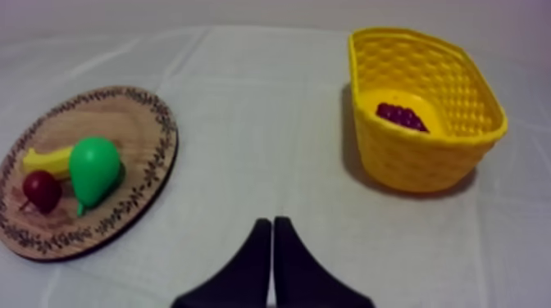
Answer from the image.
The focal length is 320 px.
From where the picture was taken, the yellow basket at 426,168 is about 295 millimeters away.
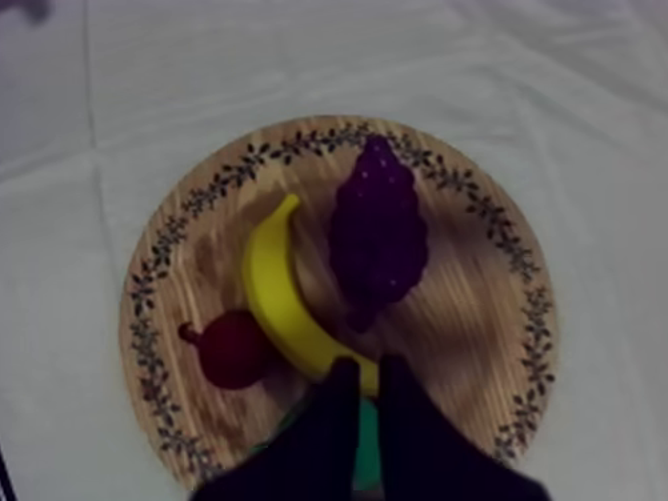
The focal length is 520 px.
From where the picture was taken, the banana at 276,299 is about 322 millimeters away.
